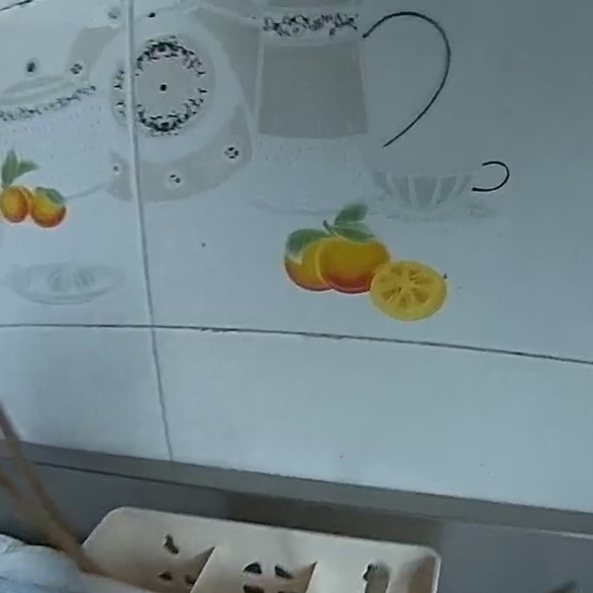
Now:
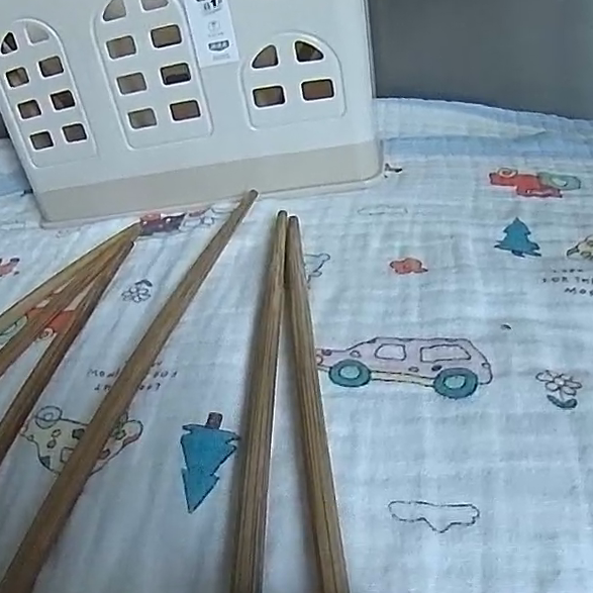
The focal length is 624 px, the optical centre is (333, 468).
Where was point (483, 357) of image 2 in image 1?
out of view
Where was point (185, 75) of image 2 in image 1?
out of view
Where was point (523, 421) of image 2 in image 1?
out of view
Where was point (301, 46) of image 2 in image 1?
out of view
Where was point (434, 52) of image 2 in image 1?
out of view
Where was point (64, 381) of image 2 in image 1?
out of view
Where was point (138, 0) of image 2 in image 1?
out of view
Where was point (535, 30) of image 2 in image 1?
out of view
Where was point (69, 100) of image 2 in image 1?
out of view
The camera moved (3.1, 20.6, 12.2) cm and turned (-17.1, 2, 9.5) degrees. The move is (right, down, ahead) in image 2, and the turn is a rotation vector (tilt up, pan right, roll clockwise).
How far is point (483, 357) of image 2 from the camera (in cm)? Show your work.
In image 1: out of view, so can't triangulate
Estimated depth ≈ 18.8 cm
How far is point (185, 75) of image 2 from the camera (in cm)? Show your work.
In image 1: out of view, so can't triangulate
Estimated depth ≈ 23.1 cm
